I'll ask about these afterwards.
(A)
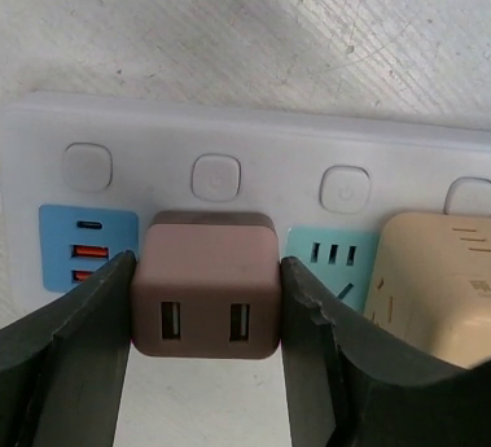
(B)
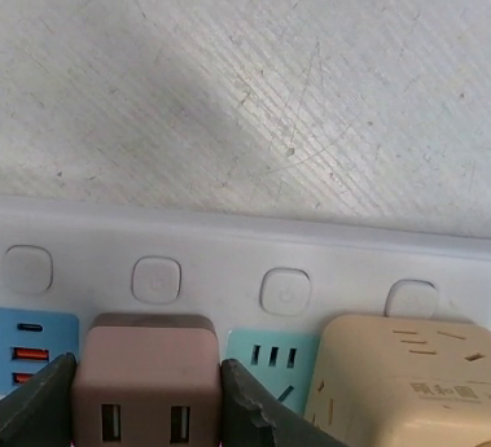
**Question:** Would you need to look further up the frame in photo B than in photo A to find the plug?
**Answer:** no

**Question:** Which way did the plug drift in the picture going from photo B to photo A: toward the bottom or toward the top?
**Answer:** toward the top

